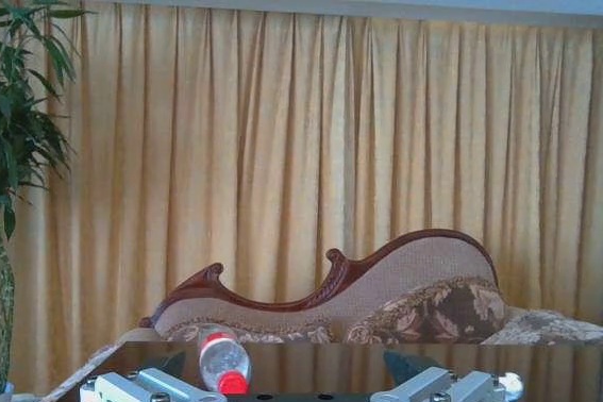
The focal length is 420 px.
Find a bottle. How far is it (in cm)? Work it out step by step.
Pixel: (223, 358)
Opposite edges: (199, 359), (249, 359)
Size in pixels = 249 - 199 = 50 px
Actual size ≈ 6.4 cm
Distance from the camera = focal length · actual size / size in pixels = 420 · 6.4 / 50 = 53.8 cm
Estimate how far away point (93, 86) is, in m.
2.376
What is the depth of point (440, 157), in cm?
255.9
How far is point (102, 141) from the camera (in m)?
2.394
